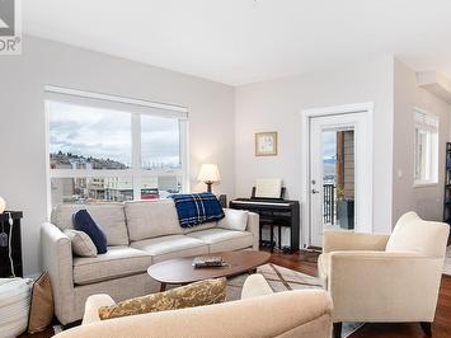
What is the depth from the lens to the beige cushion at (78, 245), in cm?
252.3
